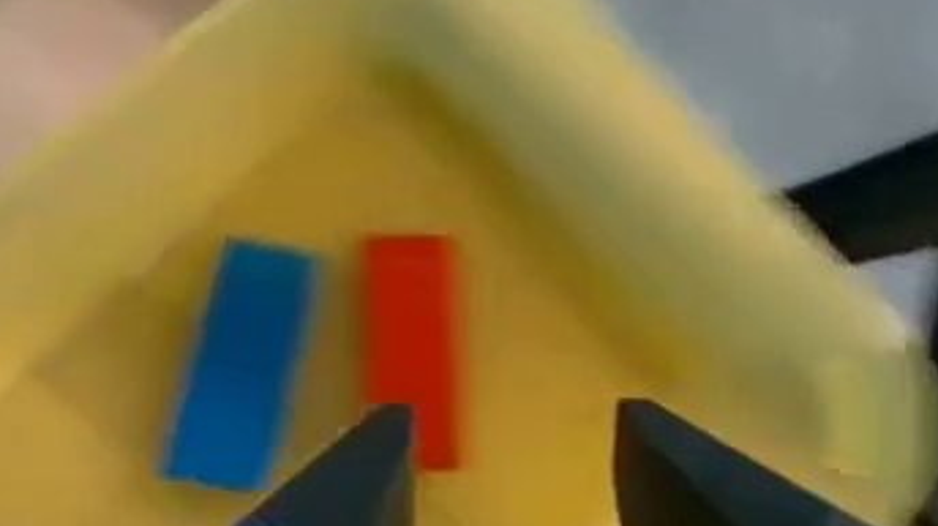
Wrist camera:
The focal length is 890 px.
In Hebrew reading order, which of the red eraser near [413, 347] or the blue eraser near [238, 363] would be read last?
the blue eraser
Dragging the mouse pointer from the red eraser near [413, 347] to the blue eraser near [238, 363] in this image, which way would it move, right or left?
left
